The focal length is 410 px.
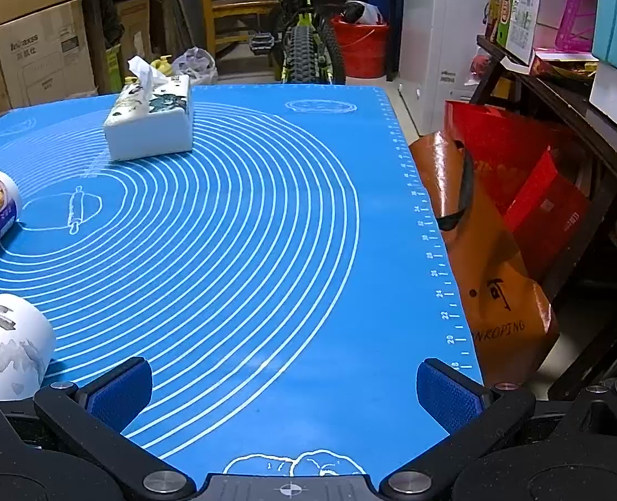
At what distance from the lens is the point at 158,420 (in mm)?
194

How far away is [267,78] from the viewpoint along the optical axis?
2.09 meters

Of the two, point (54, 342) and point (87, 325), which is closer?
point (54, 342)

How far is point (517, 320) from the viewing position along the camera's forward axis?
587 millimetres

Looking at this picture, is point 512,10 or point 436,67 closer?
point 512,10

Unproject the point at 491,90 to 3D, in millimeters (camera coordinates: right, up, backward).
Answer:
(534, 468, -1065)

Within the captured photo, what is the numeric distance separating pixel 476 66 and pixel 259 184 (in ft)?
3.69

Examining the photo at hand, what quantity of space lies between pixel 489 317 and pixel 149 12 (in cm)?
182.0

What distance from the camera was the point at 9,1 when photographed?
0.75m

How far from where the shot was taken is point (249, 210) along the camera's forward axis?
338 millimetres

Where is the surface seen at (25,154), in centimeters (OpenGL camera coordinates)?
(-37.3, 13.2, -44.9)

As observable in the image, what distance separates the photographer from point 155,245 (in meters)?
0.30

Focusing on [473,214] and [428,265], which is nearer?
[428,265]

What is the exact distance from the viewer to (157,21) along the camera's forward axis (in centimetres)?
165.5

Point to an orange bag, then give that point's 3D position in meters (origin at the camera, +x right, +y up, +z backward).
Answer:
[487, 276], at (0.277, -0.038, -0.603)

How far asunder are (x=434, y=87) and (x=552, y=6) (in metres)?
0.72

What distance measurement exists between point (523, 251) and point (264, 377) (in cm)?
69.6

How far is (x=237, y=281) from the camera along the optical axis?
27.5 centimetres
